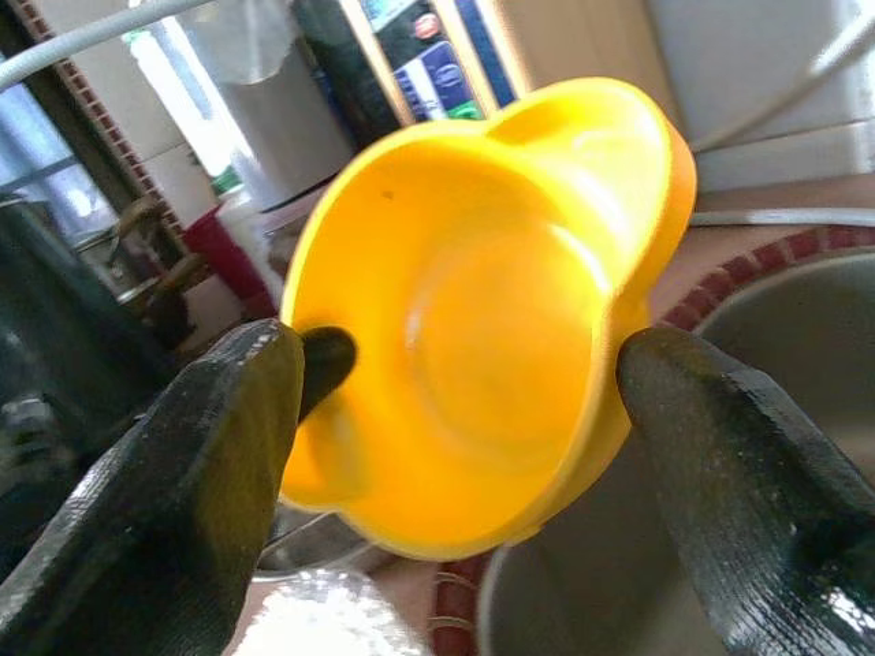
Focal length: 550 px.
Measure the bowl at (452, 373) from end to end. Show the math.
True size ≈ 11.8 cm
Endpoints: (400, 553), (534, 91)
Size in the image = sqrt((534 - 400)^2 + (553 - 91)^2) = 481 px
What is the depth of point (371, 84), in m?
0.432
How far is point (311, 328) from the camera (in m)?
0.174
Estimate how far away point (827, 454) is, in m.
0.061
